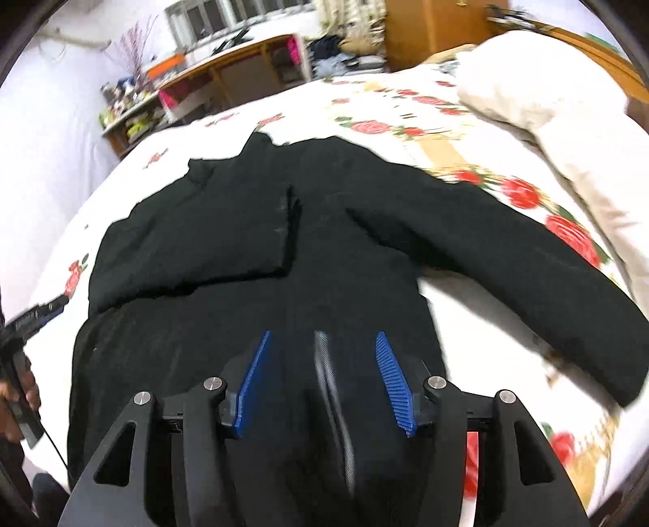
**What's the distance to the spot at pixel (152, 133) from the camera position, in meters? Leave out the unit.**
1.273

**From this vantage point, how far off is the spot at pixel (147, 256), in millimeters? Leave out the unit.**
280

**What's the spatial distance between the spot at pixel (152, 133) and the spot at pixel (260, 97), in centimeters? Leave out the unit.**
82.8

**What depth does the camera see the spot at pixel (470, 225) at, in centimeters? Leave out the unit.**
20.8

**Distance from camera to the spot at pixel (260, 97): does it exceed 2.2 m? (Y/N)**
N

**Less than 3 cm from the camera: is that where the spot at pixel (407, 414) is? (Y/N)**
N

